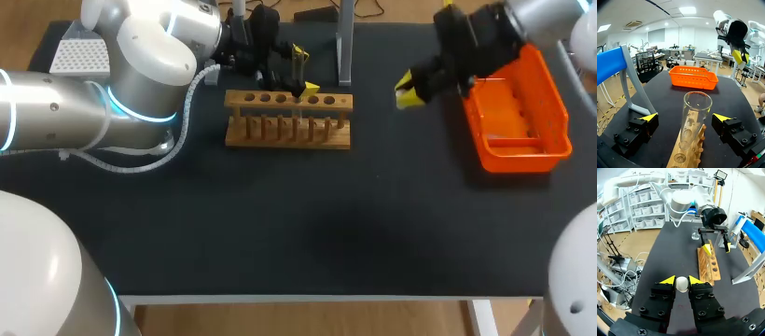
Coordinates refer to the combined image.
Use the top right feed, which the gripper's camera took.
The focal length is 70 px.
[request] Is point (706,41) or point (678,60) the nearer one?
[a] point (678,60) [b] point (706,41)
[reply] a
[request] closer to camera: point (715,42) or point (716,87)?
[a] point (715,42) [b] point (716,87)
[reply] b
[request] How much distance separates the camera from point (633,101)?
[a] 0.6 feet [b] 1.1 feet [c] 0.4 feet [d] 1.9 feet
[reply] b
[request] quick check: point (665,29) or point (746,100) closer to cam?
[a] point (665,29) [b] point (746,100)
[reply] b
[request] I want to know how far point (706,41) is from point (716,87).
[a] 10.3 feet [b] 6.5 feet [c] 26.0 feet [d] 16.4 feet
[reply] d
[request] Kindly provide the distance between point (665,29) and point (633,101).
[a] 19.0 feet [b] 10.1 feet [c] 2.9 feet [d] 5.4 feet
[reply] a
